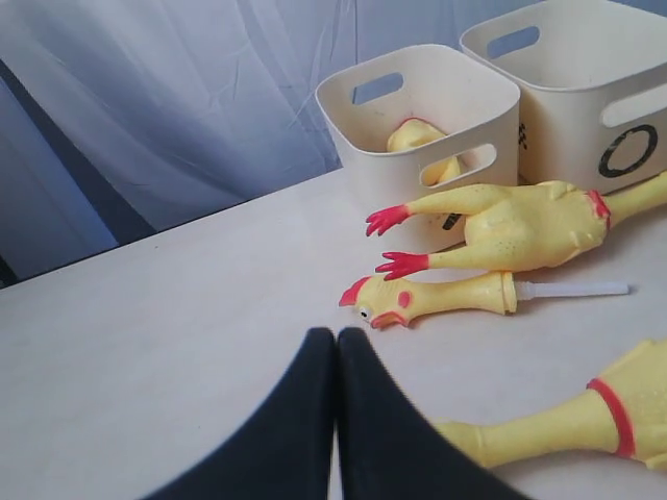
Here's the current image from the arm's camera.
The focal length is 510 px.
Let me know the depth of the surface at <424, 366>. [centimetres] Digits only.
46.1
If I drew a straight line from the surface at <536, 166> to the surface at <398, 313>, how long would it be (centimetres)? Digits only.
23.8
Range to the surface at <345, 261> (centimetres)? Digits only.
59.8
What's the depth of the surface at <601, 460> in this frame (centimetres)? Digits only.
36.4
i need the depth for the surface at <499, 51>
[centimetres] Digits only.
71.3
How far is the surface at <424, 366> from the surface at <499, 51> (centimetres)? Digits only.
46.9
